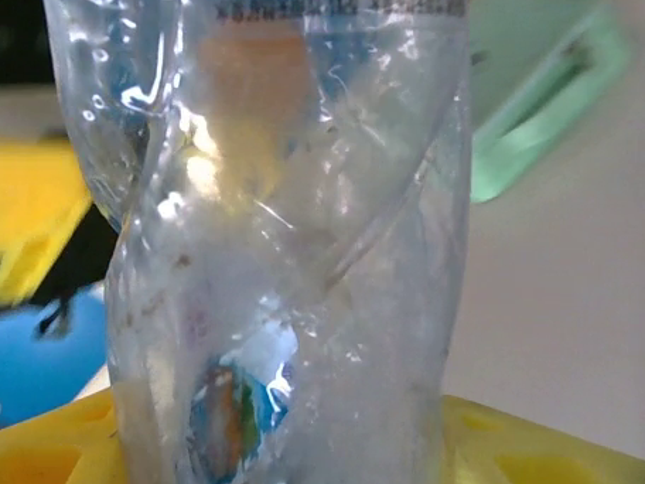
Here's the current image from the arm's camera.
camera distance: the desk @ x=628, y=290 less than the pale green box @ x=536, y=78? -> Yes
